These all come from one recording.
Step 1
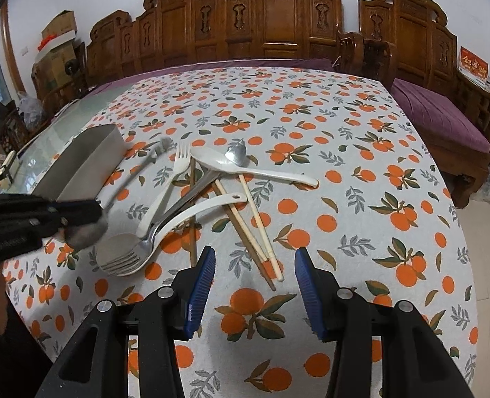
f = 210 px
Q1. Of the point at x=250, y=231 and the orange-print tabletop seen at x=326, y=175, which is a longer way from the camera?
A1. The orange-print tabletop seen at x=326, y=175.

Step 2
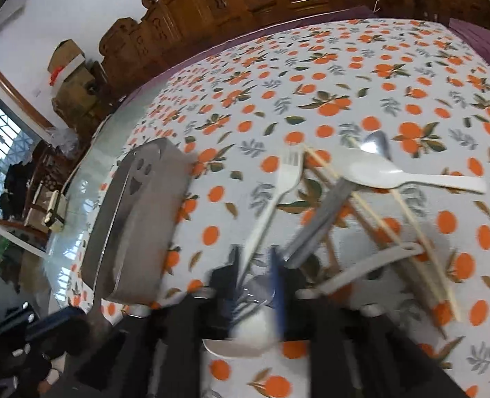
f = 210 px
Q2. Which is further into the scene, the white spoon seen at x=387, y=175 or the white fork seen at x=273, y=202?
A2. The white fork.

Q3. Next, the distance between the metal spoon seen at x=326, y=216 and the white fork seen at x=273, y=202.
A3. 5.2 cm.

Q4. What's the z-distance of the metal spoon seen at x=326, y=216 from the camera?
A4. 16.3 cm.

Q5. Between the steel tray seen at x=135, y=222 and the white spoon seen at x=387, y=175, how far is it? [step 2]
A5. 23.6 cm.

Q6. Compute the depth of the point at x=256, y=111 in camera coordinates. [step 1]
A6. 36.6 cm.

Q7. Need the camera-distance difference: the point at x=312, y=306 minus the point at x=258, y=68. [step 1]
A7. -48.1 cm.

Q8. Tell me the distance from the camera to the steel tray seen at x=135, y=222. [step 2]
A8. 19.4 cm.

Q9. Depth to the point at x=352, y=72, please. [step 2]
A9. 23.6 cm.

